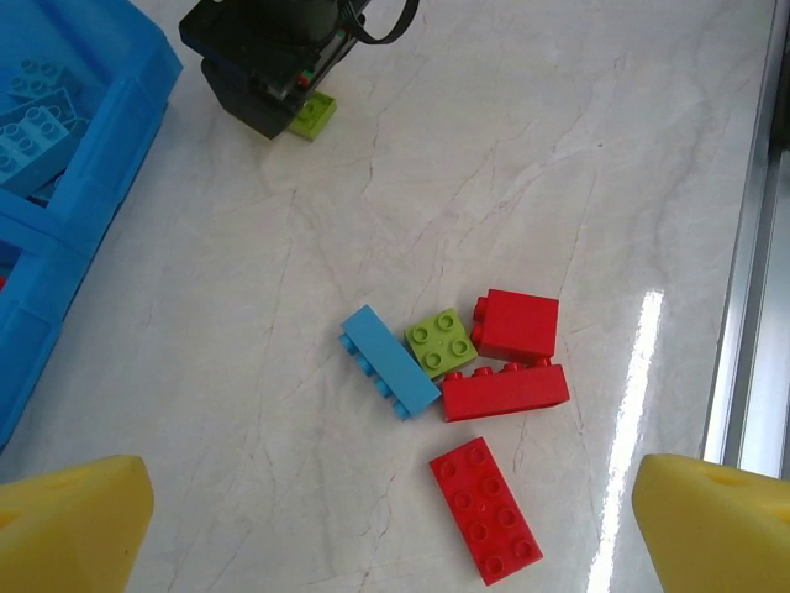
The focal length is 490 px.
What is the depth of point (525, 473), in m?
0.264
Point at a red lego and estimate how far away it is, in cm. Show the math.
Pixel: (495, 530)
Opposite edges: (456, 524), (512, 496)
Size in the image = √((512 − 456)² + (524 − 496)²) = 63 px
Real size ≈ 3.1 cm
Depth = focal length × real size ÷ size in the image = 490 × 3.1 ÷ 63 = 24.1 cm
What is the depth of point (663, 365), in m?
0.279
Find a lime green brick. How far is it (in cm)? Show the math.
Pixel: (316, 111)
Opposite edges: (300, 135), (329, 96)
Size in the image = √((329 − 300)² + (135 − 96)²) = 49 px
Real size ≈ 3.4 cm
Depth = focal length × real size ÷ size in the image = 490 × 3.4 ÷ 49 = 34.0 cm
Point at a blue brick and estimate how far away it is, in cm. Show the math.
Pixel: (383, 357)
Opposite edges: (348, 318), (424, 409)
Size in the image = √((424 − 348)² + (409 − 318)²) = 119 px
Real size ≈ 6.3 cm
Depth = focal length × real size ÷ size in the image = 490 × 6.3 ÷ 119 = 25.9 cm
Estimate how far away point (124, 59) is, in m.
0.327
